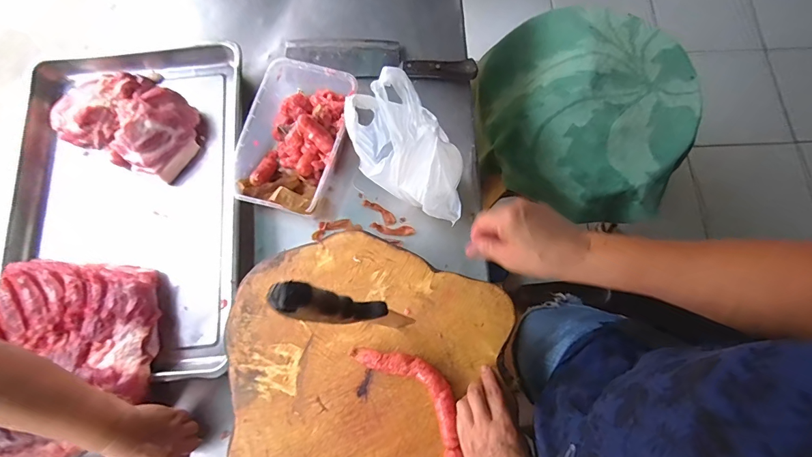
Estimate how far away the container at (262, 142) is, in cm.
67.1
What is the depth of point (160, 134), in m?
0.645
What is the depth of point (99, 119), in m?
0.676
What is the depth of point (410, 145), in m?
0.497
